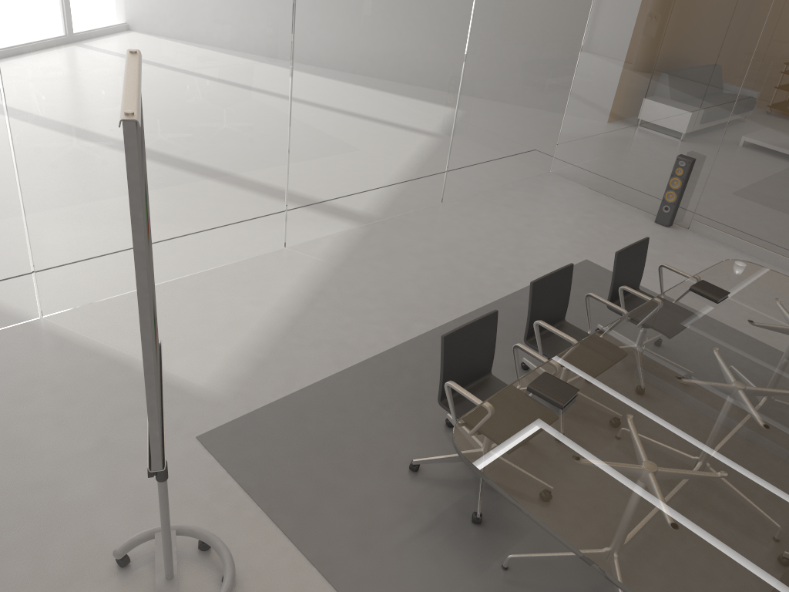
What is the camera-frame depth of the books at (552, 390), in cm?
308.5
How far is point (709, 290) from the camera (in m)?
4.10
